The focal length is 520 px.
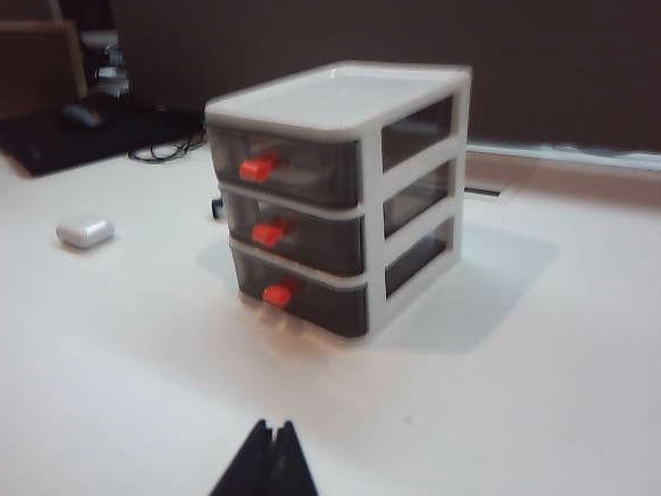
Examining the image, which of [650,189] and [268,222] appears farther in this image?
[650,189]

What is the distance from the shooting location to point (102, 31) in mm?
1307

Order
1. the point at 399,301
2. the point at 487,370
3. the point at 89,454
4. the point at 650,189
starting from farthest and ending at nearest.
the point at 650,189 > the point at 399,301 > the point at 487,370 > the point at 89,454

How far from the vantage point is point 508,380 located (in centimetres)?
32.4

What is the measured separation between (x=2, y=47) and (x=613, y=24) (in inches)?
41.46

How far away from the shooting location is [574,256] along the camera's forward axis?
0.45 metres

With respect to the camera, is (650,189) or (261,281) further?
(650,189)

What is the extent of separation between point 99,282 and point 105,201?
0.681 feet

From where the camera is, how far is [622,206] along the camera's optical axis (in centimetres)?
52.0

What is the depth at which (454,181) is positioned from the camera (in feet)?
1.33

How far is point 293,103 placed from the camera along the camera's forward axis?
0.34m

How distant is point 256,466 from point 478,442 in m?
0.23

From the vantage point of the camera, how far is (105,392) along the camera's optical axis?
340 mm

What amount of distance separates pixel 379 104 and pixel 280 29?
0.52 m

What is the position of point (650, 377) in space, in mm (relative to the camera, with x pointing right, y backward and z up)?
(192, -317, -78)

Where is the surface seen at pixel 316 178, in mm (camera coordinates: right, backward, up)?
(-8, -312, 42)

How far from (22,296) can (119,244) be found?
0.10 meters

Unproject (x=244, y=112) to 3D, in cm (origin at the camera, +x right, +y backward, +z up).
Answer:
(-5.4, -32.8, 8.6)

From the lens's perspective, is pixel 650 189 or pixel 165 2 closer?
pixel 650 189

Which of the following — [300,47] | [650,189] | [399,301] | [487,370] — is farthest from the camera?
[300,47]

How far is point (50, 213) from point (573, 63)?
2.036ft

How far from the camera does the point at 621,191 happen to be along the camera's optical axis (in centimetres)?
55.4

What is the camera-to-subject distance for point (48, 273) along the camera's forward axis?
489 millimetres
